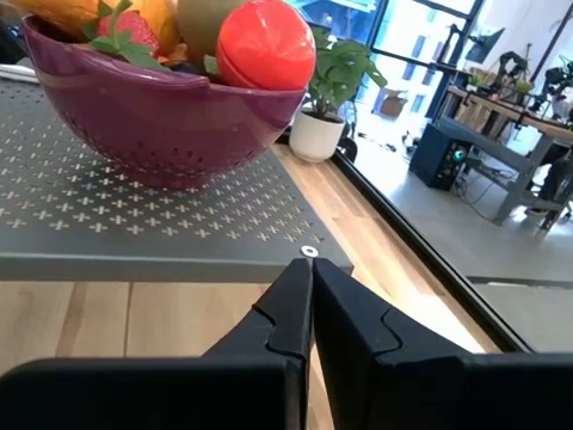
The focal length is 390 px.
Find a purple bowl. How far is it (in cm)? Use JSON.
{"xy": [179, 127], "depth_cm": 16.2}
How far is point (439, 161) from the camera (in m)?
3.617
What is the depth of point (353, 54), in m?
0.633
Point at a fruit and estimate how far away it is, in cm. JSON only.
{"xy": [266, 47], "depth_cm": 18.9}
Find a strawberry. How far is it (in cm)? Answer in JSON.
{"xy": [131, 23], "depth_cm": 18.0}
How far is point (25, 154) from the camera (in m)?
0.214
